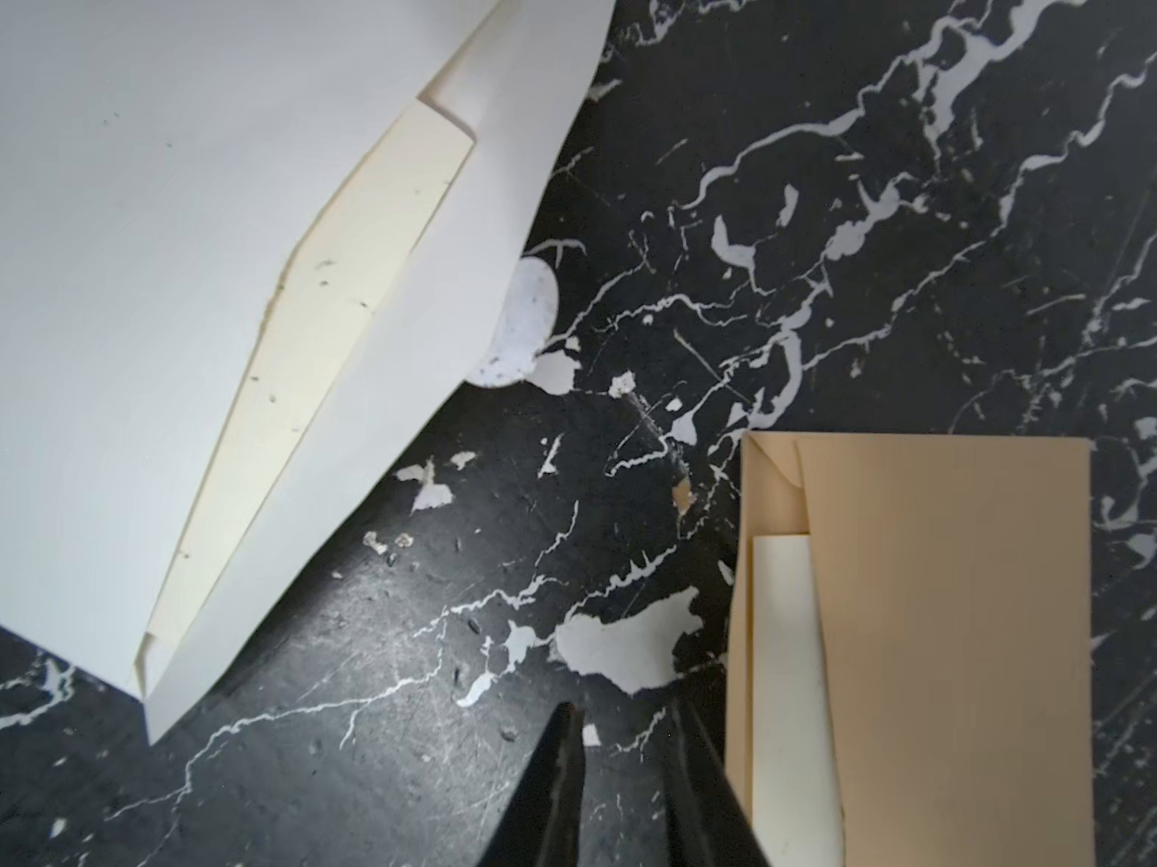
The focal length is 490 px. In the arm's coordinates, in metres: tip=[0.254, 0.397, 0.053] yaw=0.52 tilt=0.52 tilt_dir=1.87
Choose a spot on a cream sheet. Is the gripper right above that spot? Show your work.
Cream sheet: pixel (790, 686)
Where the gripper would land: (611, 652)
Offset right in the picture: about 0.048 m
Offset up in the picture: about -0.008 m
Picture right, in the arm's axes = (cos(yaw), sin(yaw)) = (cos(0.52), sin(0.52)) = (0.868, 0.497)
Picture up, in the arm's axes = (-sin(yaw), cos(yaw)) = (-0.497, 0.868)
Move = offset right * picture right + offset up * picture up = 0.048 * (0.868, 0.497) + (-0.008) * (-0.497, 0.868) = (0.046, 0.017) m
New position = tip + move = (0.254, 0.397) + (0.046, 0.017) = (0.300, 0.414) m
Distance to move = sqrt(0.046^2 + 0.017^2) = 0.049 m
Lined up (within 0.02 m)? 0.049 >= 0.02, so no
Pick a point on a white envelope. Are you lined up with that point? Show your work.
White envelope: pixel (133, 305)
Where the gripper would land: (611, 652)
Offset right in the picture: about -0.114 m
Offset up in the picture: about 0.081 m
Picture right, in the arm's axes = (cos(yaw), sin(yaw)) = (cos(0.52), sin(0.52)) = (0.868, 0.497)
Picture up, in the arm's axes = (-sin(yaw), cos(yaw)) = (-0.497, 0.868)
Move = offset right * picture right + offset up * picture up = -0.114 * (0.868, 0.497) + 0.081 * (-0.497, 0.868) = (-0.139, 0.014) m
New position = tip + move = (0.254, 0.397) + (-0.139, 0.014) = (0.115, 0.411) m
Distance to move = sqrt((-0.139)^2 + 0.014^2) = 0.140 m
Lined up (within 0.02 m)? 0.140 >= 0.02, so no
